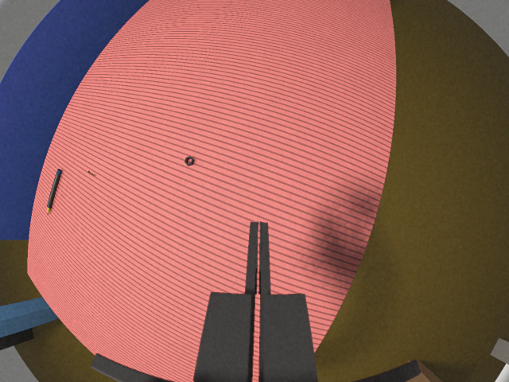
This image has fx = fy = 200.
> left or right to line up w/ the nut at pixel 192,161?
Left.
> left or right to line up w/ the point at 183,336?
Left.
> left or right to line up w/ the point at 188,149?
Left.
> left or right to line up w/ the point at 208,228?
Left.
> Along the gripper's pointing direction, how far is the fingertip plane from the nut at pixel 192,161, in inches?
7.5 inches.
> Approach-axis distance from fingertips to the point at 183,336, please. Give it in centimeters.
3.6 centimeters.
